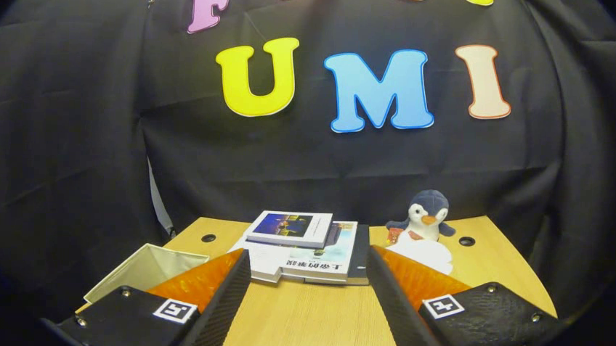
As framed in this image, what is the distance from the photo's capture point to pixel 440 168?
0.725 m

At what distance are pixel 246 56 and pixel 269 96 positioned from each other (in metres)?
0.207

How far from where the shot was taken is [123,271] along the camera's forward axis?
1.178 ft

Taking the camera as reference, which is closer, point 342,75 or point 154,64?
point 342,75

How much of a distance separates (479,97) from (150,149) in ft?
4.605

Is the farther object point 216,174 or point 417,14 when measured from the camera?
point 216,174

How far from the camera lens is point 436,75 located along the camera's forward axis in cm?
64.0

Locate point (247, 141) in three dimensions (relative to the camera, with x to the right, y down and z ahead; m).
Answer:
(-0.231, -0.135, 0.879)

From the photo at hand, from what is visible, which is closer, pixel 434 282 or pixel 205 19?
pixel 434 282

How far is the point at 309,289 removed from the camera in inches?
20.13

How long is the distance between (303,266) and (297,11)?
94.0 cm

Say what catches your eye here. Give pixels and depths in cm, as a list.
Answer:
- top book [290,227]: 66.0 cm
- plush penguin [427,215]: 51.0 cm
- storage box [144,268]: 42.7 cm

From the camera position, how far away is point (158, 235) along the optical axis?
3.381 ft

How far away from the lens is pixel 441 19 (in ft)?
1.838

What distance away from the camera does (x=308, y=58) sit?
734 mm

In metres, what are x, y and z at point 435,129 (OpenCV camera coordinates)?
(0.422, -0.159, 0.696)

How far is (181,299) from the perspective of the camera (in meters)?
0.081

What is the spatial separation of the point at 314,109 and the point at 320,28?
342 millimetres
